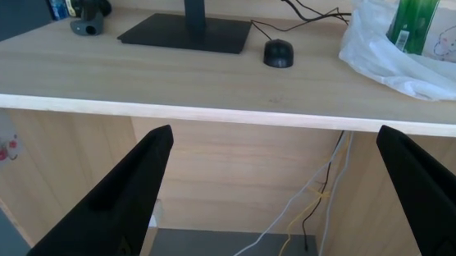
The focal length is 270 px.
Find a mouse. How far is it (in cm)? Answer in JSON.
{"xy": [279, 52], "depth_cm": 41.7}
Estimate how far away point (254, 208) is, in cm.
109.8
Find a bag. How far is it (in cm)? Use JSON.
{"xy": [421, 61], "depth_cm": 34.5}
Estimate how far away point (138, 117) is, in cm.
81.4
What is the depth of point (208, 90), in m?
0.340
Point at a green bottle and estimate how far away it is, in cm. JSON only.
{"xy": [413, 21], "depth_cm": 41.4}
